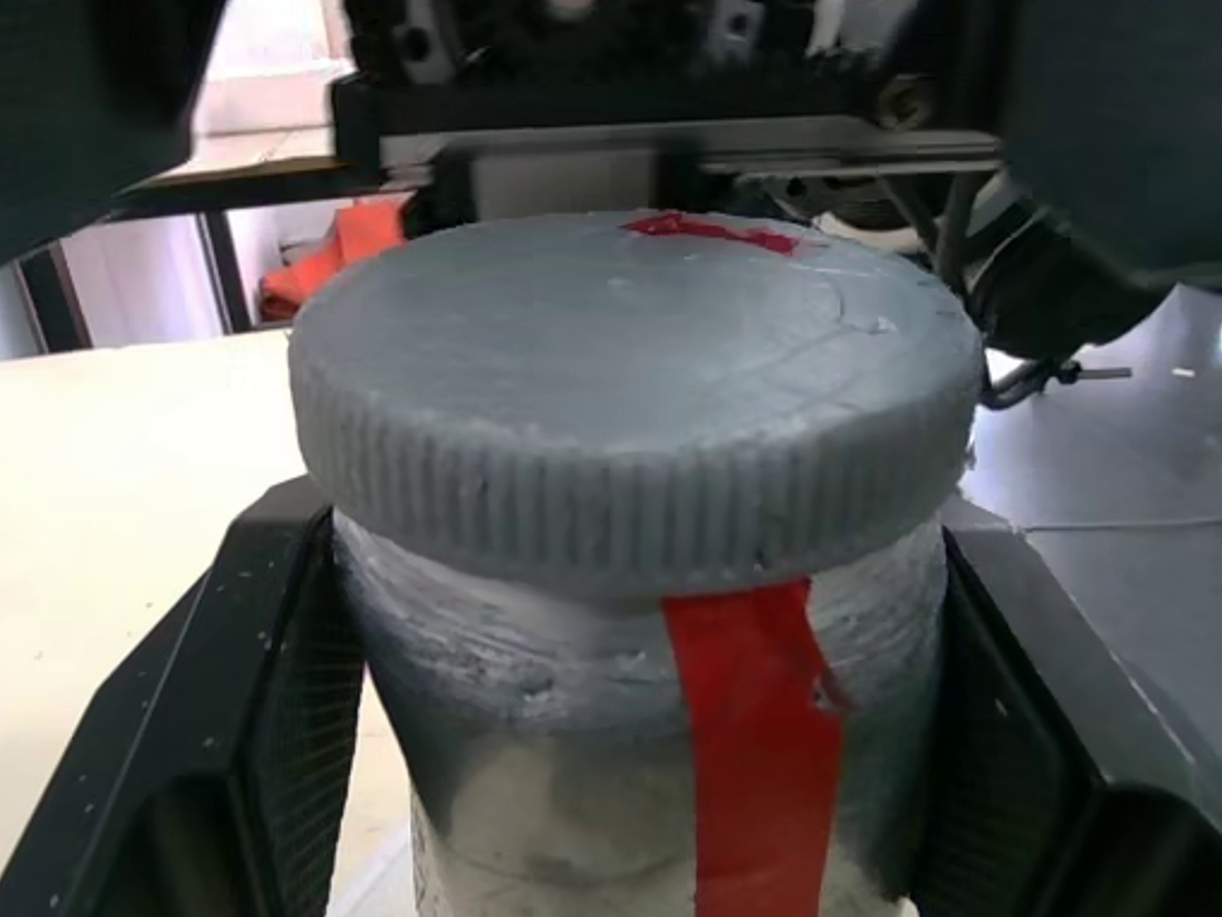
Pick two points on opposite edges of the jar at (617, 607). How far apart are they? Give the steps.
Real span ≈ 4.4 cm
Opposite edges: (351, 607), (942, 607)
Span in the image = 942 - 351 = 591 px
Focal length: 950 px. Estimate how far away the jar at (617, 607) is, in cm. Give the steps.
Depth = focal length * real span / span in the image = 950 * 4.4 / 591 = 7.1 cm
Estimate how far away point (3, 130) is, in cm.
8.0
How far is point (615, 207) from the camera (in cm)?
10.6
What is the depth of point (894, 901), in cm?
7.7
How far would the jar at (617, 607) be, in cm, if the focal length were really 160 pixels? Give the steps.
Depth = focal length * real span / span in the image = 160 * 4.4 / 591 = 1.2 cm
